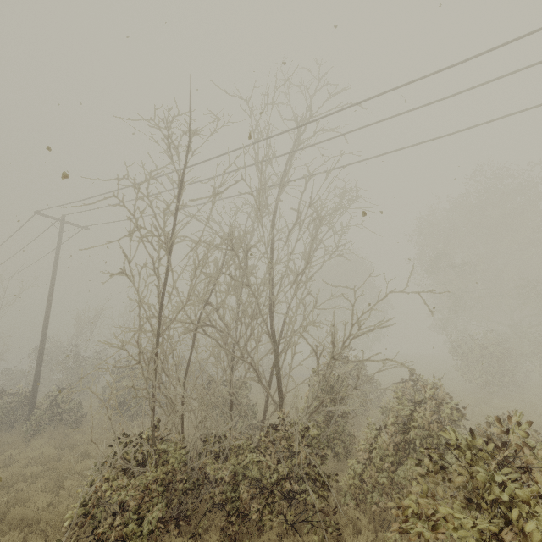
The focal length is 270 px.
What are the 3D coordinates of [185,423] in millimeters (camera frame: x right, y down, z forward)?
(-4507, 8095, 14352)

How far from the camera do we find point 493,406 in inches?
564

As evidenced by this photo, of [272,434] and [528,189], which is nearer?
[272,434]

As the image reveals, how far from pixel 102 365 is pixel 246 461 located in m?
21.1

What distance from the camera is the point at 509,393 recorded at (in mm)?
16828

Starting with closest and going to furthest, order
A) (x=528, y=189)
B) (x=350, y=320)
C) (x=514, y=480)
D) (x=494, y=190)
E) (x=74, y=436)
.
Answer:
(x=514, y=480) → (x=74, y=436) → (x=528, y=189) → (x=494, y=190) → (x=350, y=320)

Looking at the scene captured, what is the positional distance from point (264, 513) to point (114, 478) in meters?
3.12

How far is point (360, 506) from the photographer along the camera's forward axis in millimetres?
7129

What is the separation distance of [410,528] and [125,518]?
4903mm

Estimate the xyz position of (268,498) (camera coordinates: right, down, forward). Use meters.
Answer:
(-0.06, 4.65, 5.54)

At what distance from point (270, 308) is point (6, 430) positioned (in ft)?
56.6

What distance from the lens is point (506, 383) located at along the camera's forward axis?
1755 centimetres

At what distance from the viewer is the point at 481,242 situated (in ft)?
78.0

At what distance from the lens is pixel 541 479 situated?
304 cm

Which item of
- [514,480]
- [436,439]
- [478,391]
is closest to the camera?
[514,480]

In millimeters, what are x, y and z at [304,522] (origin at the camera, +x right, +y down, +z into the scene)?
(723, 5429, 5859)

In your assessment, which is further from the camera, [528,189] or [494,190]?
[494,190]

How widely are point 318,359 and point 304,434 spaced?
5.83ft

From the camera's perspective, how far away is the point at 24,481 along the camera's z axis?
9430 millimetres

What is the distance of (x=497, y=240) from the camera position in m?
24.3

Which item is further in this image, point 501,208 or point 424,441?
point 501,208
